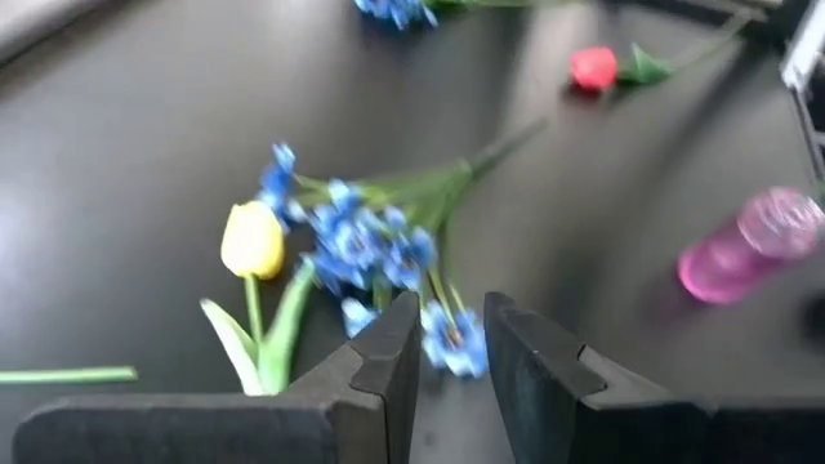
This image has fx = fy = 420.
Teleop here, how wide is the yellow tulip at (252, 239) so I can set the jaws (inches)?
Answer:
1.5 inches.
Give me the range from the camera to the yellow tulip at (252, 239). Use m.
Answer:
0.270 metres.
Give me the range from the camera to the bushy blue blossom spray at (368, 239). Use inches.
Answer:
10.1 inches.
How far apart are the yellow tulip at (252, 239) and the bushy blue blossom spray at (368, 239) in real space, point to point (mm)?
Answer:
78 millimetres.
